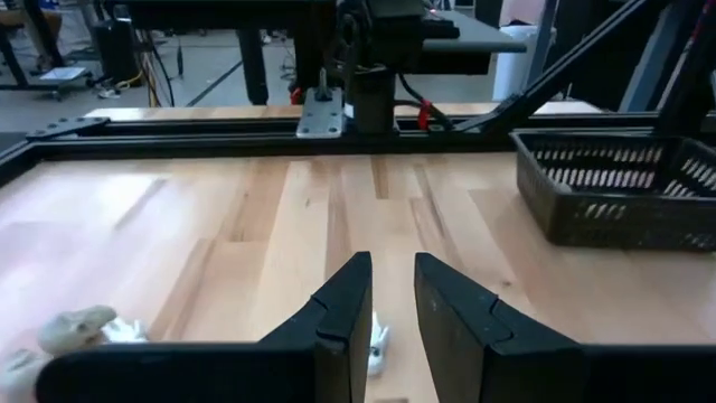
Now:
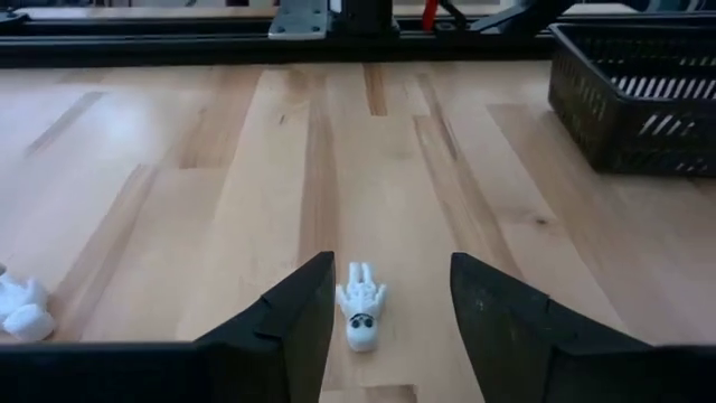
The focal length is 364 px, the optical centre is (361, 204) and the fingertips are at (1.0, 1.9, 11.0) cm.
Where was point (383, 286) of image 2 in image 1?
[386, 328]
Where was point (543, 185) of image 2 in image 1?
[509, 255]
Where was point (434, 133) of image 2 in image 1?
[426, 213]
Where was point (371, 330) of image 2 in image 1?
[378, 359]
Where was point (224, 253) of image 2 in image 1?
[269, 307]
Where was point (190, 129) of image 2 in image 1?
[236, 210]
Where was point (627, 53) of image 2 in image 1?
[572, 152]
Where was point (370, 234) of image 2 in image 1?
[377, 291]
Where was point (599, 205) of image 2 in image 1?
[551, 270]
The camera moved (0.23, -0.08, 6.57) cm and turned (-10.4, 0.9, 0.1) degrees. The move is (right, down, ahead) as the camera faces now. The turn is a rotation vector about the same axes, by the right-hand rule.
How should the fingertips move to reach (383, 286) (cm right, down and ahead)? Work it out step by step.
Match in image 1: (386, 328)
Lens distortion: small
Corrected for the turn = (386, 328) rotated by (10.4, -0.9, -0.1) degrees = (379, 258)
Shift in y = 258 - 286 = -28 px
Pixels from centre = 258 - 204 = 54 px
Depth = (focal length * move down - pixels from centre * move ahead) / shift = (364 * (-0.08) - 54 * 6.57) / (-28) = (-29.12 - 354.78) / (-28) = -383.9 / (-28) = 13.7 cm
Right of the camera = (x - centre x) * depth / focal length = (383 - 361) * 13.7 / 364 = 0.8 cm
Down from the camera = (y - centre y) * depth / focal length = (286 - 204) * 13.7 / 364 = 3.1 cm
Offset = (right, down, depth) - fingertips = (0.8, 3.1, 13.7) - (1.0, 1.9, 11.0) = (-0.2, 1.2, 2.7) cm
Would the fingertips close on that exact spot? no
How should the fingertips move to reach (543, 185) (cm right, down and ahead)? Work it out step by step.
Match in image 1: (509, 255)
Lens distortion: small
Corrected for the turn = (509, 255) rotated by (10.4, -0.9, -0.1) degrees = (501, 188)
Shift in x = 501 - 543 = -42 px
Pixels from centre = 501 - 361 = 140 px
Depth = (focal length * move right - pixels from centre * move ahead) / shift = (364 * 0.23 - 140 * 6.57) / (-42) = (83.72 - 919.8) / (-42) = -836.08 / (-42) = 19.9 cm
Right of the camera = (x - centre x) * depth / focal length = (543 - 361) * 19.9 / 364 = 9.9 cm
Down from the camera = (y - centre y) * depth / focal length = (185 - 204) * 19.9 / 364 = -1.0 cm
Offset = (right, down, depth) - fingertips = (9.9, -1.0, 19.9) - (1.0, 1.9, 11.0) = (8.9, -2.9, 8.9) cm
Would the fingertips close on that exact spot? no
